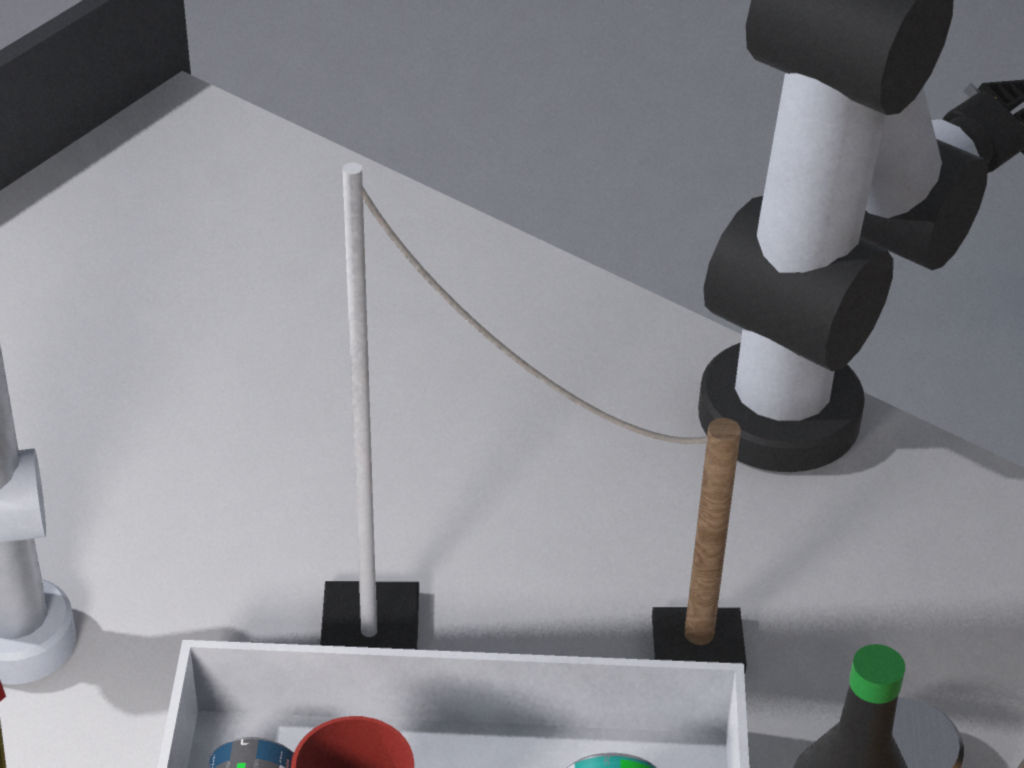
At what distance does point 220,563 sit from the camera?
66.00 inches

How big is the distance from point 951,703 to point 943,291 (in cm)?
174.1

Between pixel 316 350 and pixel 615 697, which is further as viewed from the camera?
pixel 316 350

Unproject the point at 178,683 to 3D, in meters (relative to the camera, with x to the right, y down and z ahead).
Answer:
(-0.233, 0.209, 1.491)

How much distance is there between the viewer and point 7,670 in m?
1.567

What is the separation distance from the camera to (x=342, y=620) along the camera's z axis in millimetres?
1616

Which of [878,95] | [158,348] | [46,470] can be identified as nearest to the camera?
[878,95]

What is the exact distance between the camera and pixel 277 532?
67.02 inches

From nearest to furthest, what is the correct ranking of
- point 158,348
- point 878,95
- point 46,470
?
point 878,95, point 46,470, point 158,348

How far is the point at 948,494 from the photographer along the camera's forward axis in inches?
68.88

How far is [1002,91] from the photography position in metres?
1.990

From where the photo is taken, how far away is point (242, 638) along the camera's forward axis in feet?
5.316

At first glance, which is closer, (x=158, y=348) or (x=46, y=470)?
(x=46, y=470)

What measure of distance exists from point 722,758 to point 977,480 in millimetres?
372

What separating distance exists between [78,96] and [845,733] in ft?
3.671

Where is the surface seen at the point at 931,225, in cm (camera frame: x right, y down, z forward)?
(35.4, -13.4, 180.1)

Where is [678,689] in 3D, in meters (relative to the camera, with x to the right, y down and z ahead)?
(0.119, 0.219, 1.528)

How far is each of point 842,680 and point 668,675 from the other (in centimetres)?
16.2

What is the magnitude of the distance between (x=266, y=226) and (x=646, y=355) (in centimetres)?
38.7

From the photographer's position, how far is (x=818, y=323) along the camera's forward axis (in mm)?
1651

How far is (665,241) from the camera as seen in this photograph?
3.330 metres

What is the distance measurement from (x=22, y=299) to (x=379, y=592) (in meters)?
0.489

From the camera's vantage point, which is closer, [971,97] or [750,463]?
[750,463]
